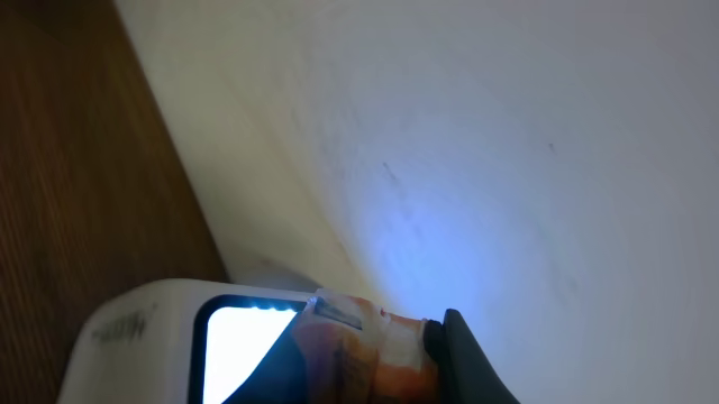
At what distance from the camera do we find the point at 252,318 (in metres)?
0.182

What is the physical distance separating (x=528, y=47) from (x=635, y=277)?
12.7cm

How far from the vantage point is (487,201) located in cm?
20.2

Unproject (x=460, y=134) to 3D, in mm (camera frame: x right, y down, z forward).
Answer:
(59, -38, 208)

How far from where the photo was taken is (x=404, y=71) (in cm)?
22.1

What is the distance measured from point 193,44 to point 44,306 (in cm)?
21.7

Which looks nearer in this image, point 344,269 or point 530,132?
point 530,132

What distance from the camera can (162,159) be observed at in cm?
27.9

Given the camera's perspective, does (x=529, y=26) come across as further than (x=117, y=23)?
No

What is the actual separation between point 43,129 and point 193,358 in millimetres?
173

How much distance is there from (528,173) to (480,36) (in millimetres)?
81

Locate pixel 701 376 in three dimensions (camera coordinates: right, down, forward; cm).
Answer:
(15.6, 8.0, 16.4)

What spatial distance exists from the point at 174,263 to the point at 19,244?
8.1cm

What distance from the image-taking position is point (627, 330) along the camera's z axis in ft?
0.575

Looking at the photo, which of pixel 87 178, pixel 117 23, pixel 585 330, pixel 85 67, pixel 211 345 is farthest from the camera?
pixel 117 23

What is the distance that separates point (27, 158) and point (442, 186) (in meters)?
0.233

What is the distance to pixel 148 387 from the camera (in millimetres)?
143

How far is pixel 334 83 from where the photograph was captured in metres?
0.241

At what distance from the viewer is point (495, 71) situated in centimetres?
19.9

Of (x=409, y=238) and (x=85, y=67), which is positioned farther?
(x=85, y=67)

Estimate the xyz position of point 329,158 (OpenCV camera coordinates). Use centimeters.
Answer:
(-1.8, -2.8, 24.3)

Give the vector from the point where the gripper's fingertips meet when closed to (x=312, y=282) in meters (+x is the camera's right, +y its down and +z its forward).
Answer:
(-0.029, 0.021, 0.154)

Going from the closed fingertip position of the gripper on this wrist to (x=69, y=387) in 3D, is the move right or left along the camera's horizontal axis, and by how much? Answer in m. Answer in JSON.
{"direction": "left", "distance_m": 0.128}

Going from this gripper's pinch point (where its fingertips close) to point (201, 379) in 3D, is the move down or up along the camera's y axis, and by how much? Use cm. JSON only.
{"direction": "down", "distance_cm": 3.9}

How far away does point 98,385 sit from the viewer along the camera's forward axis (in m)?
0.154

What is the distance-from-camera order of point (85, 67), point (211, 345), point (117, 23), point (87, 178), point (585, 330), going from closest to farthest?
point (211, 345)
point (585, 330)
point (87, 178)
point (85, 67)
point (117, 23)

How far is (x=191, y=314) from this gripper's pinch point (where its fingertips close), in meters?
0.103
